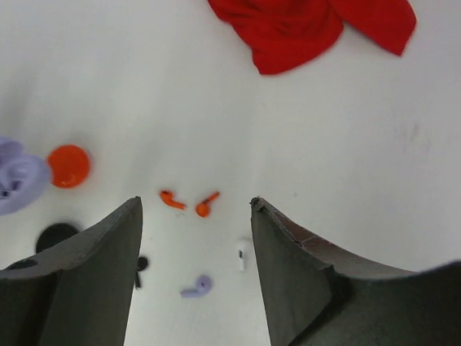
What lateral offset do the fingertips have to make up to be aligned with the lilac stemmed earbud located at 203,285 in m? 0.005 right
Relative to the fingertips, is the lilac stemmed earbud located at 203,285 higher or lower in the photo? lower
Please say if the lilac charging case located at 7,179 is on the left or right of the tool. left
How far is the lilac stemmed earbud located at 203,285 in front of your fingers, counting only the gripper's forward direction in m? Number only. 0.030
